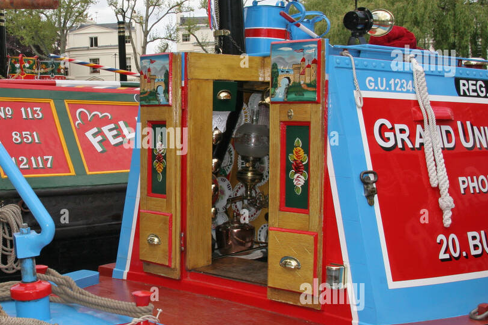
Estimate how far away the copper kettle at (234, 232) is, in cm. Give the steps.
Edges: (236, 213), (236, 253)
Actual size ~ 29.9 cm
Size in pixels = 253 - 213 = 40 px
Focal length ~ 640 px
Distance = focal length * actual size / size in pixels = 640 * 29.9 / 40 = 478.4 cm
